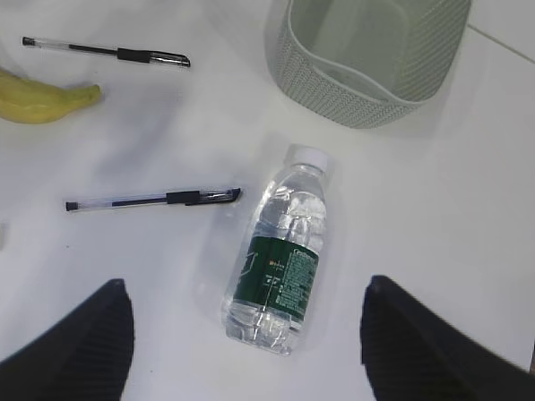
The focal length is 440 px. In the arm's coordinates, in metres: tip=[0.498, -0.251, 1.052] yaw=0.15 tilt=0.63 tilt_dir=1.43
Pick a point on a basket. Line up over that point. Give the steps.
Basket: at (362, 62)
Spot straight below the gripper: (175, 279)
Gap right in the image ≈ 0.199 m
Gap up in the image ≈ 0.231 m
Image right, in the arm's axes = (cos(yaw), sin(yaw)) = (cos(0.15), sin(0.15)) = (0.989, 0.149)
Image up, in the arm's axes = (-sin(yaw), cos(yaw)) = (-0.149, 0.989)
Move = gap right * image right + gap up * image up = 0.199 * (0.989, 0.149) + 0.231 * (-0.149, 0.989) = (0.162, 0.258) m
Target = tip + move = (0.498, -0.251) + (0.162, 0.258) = (0.660, 0.007) m
Distance to move = sqrt(0.162^2 + 0.258^2) = 0.305 m
Lined up before the move (within 0.02 m)? 0.305 >= 0.02, so no
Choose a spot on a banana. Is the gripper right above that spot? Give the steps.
Banana: at (16, 98)
Spot straight below the gripper: (175, 279)
Gap right in the image ≈ -0.132 m
Gap up in the image ≈ 0.146 m
Image right, in the arm's axes = (cos(yaw), sin(yaw)) = (cos(0.15), sin(0.15)) = (0.989, 0.149)
Image up, in the arm's axes = (-sin(yaw), cos(yaw)) = (-0.149, 0.989)
Move = gap right * image right + gap up * image up = -0.132 * (0.989, 0.149) + 0.146 * (-0.149, 0.989) = (-0.152, 0.125) m
Target = tip + move = (0.498, -0.251) + (-0.152, 0.125) = (0.346, -0.126) m
Distance to move = sqrt((-0.152)^2 + 0.125^2) = 0.197 m
Lined up (within 0.02 m)? 0.197 >= 0.02, so no
